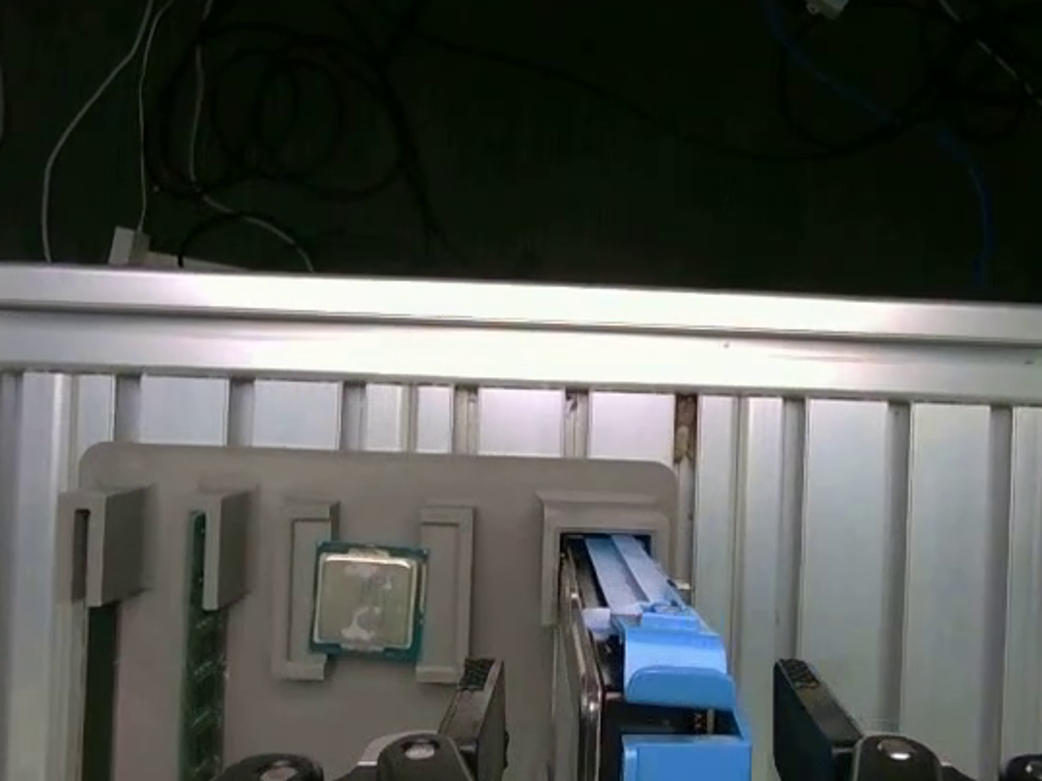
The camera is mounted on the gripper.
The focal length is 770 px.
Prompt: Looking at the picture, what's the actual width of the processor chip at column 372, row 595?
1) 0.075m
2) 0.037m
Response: 2

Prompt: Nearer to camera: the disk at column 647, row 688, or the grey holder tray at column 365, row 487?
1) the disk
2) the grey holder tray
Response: 1

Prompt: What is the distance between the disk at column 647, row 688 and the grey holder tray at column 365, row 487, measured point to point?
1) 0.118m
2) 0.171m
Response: 2

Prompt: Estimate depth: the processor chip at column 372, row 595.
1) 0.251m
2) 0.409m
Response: 1

